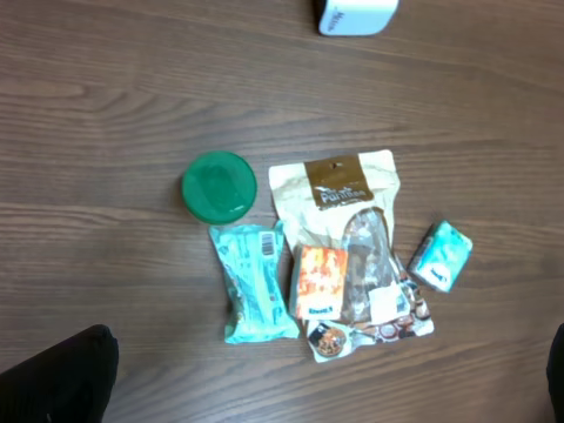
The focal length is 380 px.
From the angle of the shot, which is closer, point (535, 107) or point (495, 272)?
point (495, 272)

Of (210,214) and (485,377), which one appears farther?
(485,377)

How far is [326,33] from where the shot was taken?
46.5cm

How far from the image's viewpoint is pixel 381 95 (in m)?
0.481

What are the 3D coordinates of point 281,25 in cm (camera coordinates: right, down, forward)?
(0.0, -22.3, 45.9)

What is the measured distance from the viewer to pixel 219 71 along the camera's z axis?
0.439 m

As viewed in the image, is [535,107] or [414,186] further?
[535,107]

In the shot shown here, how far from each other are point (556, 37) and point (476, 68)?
0.176 m

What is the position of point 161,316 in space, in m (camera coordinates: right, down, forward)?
(-0.123, 0.109, 0.407)

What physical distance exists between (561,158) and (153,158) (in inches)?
22.65

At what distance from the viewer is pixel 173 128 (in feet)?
1.390

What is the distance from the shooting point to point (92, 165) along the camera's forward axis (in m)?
0.404

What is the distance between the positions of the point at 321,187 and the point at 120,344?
10.43 inches

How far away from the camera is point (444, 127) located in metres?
0.499

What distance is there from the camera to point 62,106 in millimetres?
403

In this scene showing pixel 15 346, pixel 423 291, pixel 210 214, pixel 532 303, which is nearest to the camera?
pixel 210 214

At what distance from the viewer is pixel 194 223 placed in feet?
1.380

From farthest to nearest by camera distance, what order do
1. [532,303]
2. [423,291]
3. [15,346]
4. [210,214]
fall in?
1. [532,303]
2. [423,291]
3. [15,346]
4. [210,214]

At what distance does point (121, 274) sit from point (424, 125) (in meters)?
0.404

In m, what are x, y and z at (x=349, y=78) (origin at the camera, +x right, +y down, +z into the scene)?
(0.085, -0.167, 0.473)

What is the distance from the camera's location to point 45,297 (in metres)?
0.386

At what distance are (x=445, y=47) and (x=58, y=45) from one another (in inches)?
18.43

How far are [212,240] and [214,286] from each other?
0.049m
